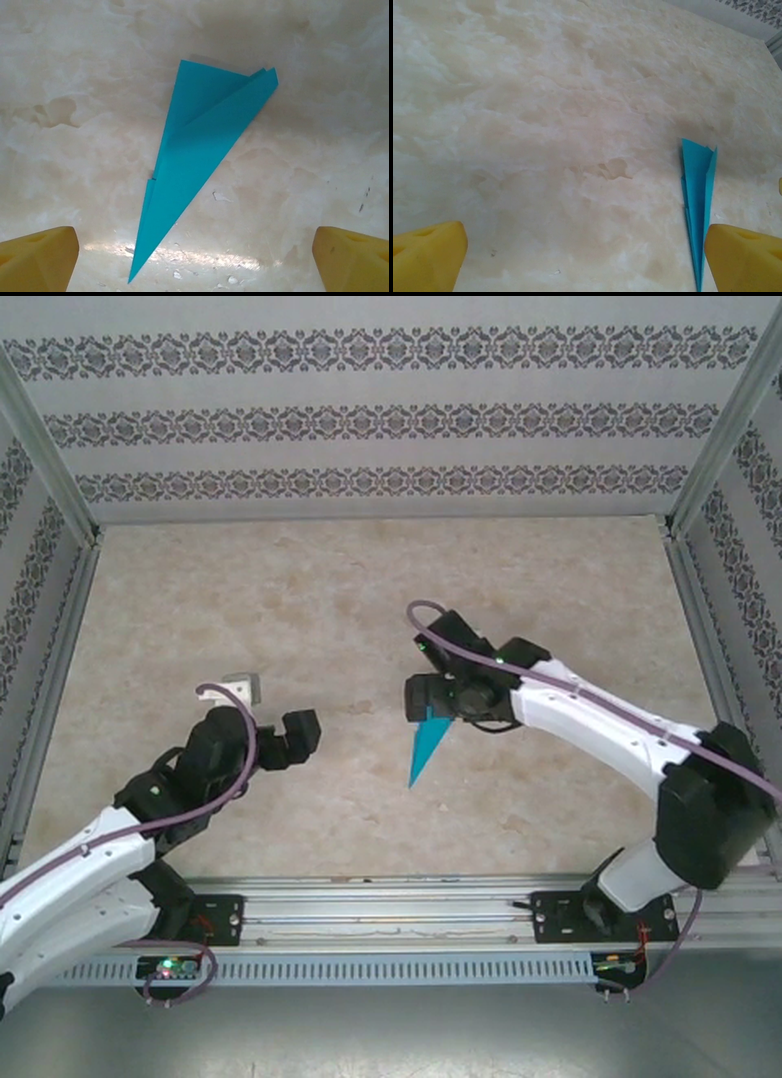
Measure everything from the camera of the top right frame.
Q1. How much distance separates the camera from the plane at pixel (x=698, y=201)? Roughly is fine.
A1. It's 30 cm away.

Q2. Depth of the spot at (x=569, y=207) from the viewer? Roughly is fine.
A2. About 24 cm.

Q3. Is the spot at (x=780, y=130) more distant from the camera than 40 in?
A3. no

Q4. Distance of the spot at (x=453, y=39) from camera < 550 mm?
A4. yes

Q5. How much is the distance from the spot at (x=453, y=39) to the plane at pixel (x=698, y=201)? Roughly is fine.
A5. The distance is about 36 cm.

